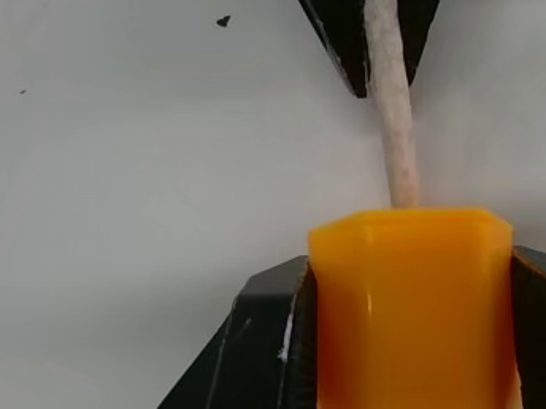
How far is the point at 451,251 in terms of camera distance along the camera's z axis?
0.084 m

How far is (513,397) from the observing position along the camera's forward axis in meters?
0.085

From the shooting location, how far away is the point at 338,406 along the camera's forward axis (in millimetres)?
88

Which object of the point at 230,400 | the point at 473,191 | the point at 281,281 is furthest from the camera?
the point at 473,191

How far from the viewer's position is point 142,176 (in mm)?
116

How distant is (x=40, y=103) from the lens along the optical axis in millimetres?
123

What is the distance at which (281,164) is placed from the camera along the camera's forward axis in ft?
0.371

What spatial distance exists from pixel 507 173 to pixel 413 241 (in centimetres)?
3.2

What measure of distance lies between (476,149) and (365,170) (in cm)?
2.0

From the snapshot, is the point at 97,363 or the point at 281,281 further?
the point at 97,363

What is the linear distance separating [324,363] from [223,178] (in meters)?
0.040

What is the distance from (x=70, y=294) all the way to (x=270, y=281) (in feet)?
0.148

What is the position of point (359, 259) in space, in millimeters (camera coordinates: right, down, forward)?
(12, 8, 86)

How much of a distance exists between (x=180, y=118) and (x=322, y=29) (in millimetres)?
37

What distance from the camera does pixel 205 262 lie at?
0.364 feet

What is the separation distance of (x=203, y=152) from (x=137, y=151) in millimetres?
12

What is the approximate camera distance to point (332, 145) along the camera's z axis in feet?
0.367

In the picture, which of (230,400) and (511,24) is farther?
(511,24)

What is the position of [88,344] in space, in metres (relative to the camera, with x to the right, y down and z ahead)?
(-0.032, 0.024, 0.111)

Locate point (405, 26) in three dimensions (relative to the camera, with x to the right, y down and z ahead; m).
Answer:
(0.020, -0.027, 0.093)

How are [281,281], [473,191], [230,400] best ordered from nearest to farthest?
[230,400] < [281,281] < [473,191]

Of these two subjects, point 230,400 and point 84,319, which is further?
point 84,319

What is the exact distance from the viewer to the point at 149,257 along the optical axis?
0.369 ft
